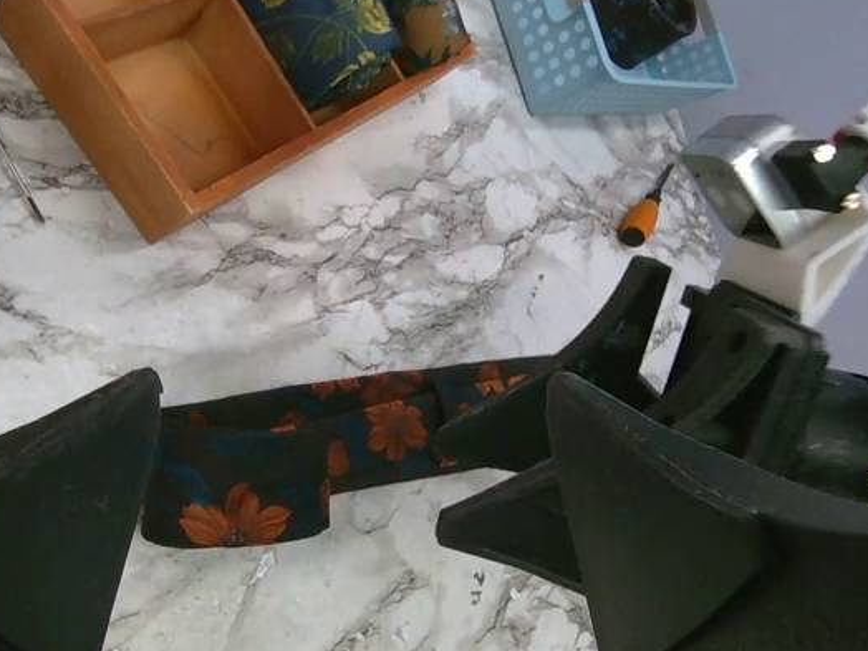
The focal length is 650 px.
Align with the wooden tray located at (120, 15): left or right? Reply in plain English.
The answer is left.
Along the direction of approach, how far does the wooden tray lie ahead of the tips in meters? Reply in plain English.
The wooden tray is 0.192 m ahead.
